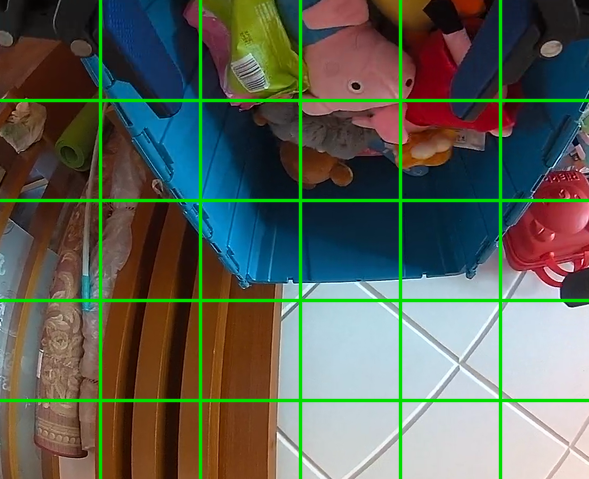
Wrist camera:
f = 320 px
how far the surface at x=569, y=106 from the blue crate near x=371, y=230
Approximately 41.1 centimetres
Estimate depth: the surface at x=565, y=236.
Approximately 56.5 centimetres
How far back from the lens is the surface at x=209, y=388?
Approximately 65.2 centimetres
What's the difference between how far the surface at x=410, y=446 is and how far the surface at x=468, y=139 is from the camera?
Approximately 24.7 centimetres
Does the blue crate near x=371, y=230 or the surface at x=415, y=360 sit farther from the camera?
The surface at x=415, y=360
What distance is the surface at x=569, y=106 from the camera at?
Approximately 18.5 centimetres
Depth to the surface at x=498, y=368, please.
Approximately 63.4 centimetres
